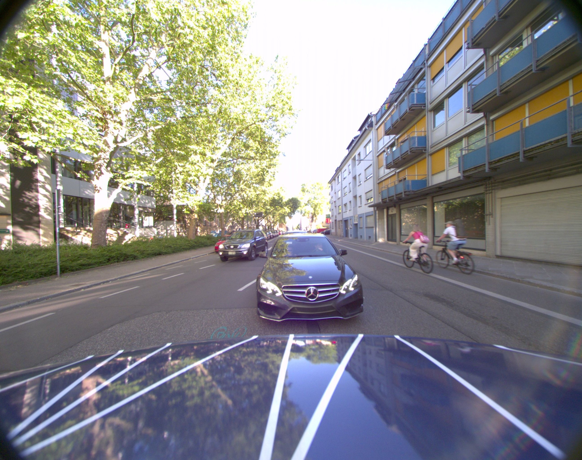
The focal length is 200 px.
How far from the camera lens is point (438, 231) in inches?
503

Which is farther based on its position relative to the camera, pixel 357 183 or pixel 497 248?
pixel 357 183

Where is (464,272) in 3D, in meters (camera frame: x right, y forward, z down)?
(5.63, 6.66, 1.32)

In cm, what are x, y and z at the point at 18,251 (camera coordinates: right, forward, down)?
(-1005, 750, 71)

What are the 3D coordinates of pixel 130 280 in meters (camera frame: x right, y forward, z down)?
(-6.36, 8.03, 1.90)

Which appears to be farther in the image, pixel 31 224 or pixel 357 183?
pixel 357 183

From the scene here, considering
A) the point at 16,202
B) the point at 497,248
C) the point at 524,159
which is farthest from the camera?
the point at 16,202

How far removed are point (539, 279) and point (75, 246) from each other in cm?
1790

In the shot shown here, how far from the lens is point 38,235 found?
13380 millimetres

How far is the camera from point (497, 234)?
28.9ft

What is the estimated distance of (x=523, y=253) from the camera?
7.83m

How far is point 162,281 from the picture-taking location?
24.6ft

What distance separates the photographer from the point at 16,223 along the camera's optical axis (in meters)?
12.4

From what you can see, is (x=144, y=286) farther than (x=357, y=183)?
No

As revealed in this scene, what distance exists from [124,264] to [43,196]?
31.1ft

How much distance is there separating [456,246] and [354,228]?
912 inches

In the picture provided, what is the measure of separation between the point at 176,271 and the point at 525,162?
44.9ft

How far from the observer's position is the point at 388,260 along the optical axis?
11.0m

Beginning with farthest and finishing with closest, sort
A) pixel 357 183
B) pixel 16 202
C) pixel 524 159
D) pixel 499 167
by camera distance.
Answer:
pixel 357 183
pixel 16 202
pixel 499 167
pixel 524 159

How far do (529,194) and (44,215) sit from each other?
26.2 meters

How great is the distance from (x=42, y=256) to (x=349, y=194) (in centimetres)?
3114

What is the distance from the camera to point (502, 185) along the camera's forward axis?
857 centimetres

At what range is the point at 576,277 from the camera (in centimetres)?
609
